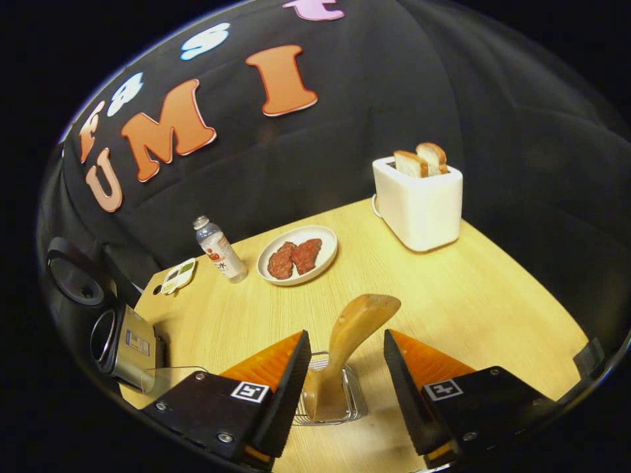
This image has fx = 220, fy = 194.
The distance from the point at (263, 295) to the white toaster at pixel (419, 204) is 37 cm.
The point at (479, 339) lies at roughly 19 cm from the camera.
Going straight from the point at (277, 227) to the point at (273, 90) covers 52 cm.
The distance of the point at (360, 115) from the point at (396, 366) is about 66 cm.
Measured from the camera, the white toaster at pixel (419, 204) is 30 cm away.
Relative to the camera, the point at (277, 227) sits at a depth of 74 cm.
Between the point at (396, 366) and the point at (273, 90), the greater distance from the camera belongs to the point at (273, 90).
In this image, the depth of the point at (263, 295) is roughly 44 cm.
